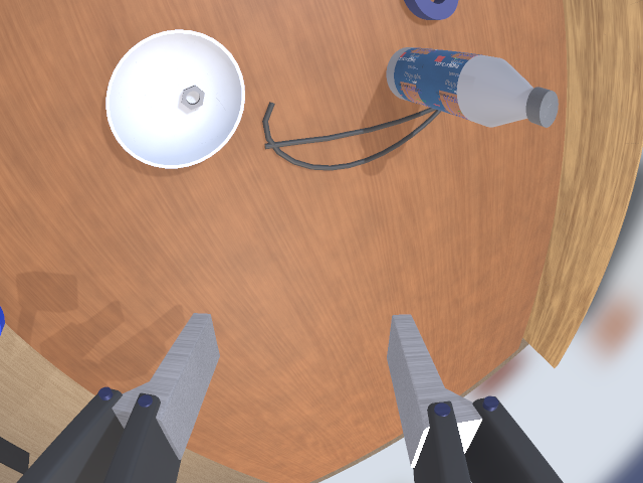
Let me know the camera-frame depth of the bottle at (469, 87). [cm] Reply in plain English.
In this image, the depth of the bottle at (469, 87) is roughly 23.1 cm.
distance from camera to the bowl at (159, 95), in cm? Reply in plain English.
The estimated depth of the bowl at (159, 95) from the camera is 25.0 cm.
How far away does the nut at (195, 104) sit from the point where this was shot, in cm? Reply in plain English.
From the viewpoint of this photo, the nut at (195, 104) is 26.0 cm away.
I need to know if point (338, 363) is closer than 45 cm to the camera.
No.
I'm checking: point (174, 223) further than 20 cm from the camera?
Yes.
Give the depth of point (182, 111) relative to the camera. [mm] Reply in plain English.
The distance between the lens and point (182, 111) is 267 mm.
